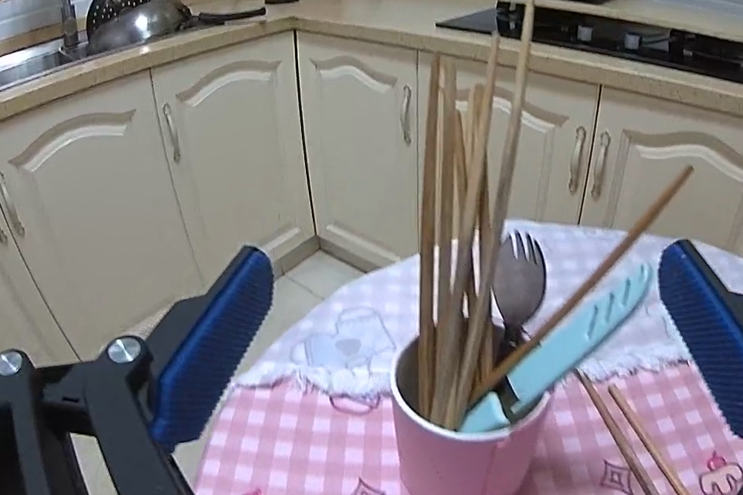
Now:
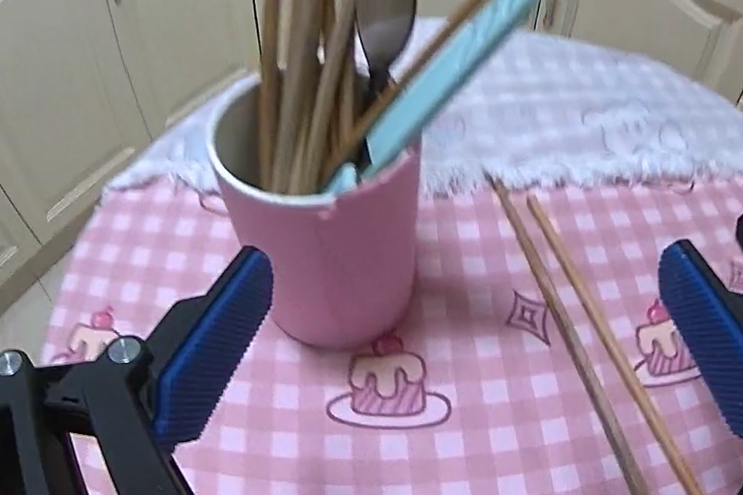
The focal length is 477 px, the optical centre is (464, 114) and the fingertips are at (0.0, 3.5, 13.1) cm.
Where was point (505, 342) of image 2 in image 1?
out of view
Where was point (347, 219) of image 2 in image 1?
[512, 445]
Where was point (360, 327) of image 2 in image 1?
out of view
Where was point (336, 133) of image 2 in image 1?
[479, 370]
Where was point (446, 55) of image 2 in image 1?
[573, 323]
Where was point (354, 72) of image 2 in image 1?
[492, 324]
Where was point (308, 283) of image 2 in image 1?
[467, 482]
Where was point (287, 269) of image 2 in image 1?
[455, 473]
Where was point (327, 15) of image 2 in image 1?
[469, 283]
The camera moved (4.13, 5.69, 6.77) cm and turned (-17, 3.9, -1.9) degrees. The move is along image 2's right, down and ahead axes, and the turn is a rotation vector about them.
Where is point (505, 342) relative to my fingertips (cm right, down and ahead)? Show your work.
Same point in image 1: out of view, so can't triangulate
Depth by eye ≈ 21.5 cm
Right of the camera ≈ 2.0 cm
Down from the camera ≈ 11.2 cm
Offset = (right, down, depth) - fingertips = (2.0, 11.2, 21.5) - (0.0, 3.5, 13.1) = (2.0, 7.7, 8.4) cm
Between the fingers? no
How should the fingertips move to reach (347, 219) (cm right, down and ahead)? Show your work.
Same point in image 1: (512, 445)
Lens distortion: too large to triangulate
Depth by eye ≈ 14.4 cm
Right of the camera ≈ -3.7 cm
Down from the camera ≈ 3.3 cm
Offset = (right, down, depth) - fingertips = (-3.7, 3.3, 14.4) - (0.0, 3.5, 13.1) = (-3.7, -0.2, 1.3) cm
Between the fingers? maybe
